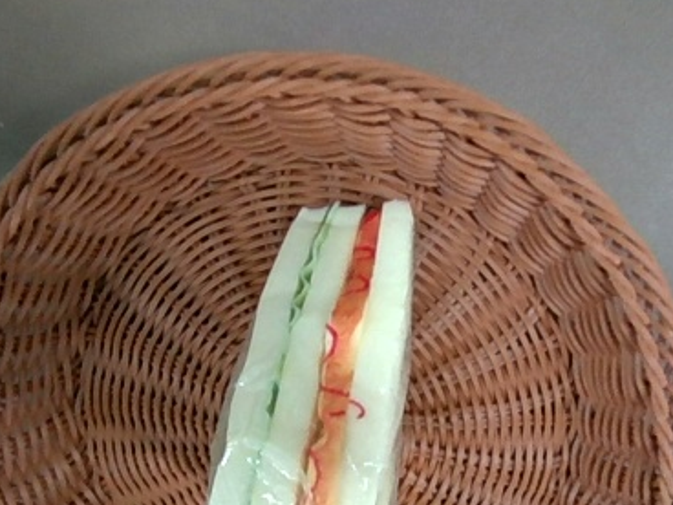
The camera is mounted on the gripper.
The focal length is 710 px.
Depth-wise, the basket at [545, 330] or the sandwich at [311, 429]: which comes first? Answer in a sentence. Answer: The basket at [545, 330] and the sandwich at [311, 429] differ in depth, and the closer of them is the sandwich.
does the camera sit more than 43 cm from point [181, 498] Answer: No
If you stretched a string from the basket at [545, 330] straight to the sandwich at [311, 429], how long would it be? Measure in centimeters. Answer in a sentence. Answer: The segment joining the basket at [545, 330] and the sandwich at [311, 429] has a length of 12.0 cm.
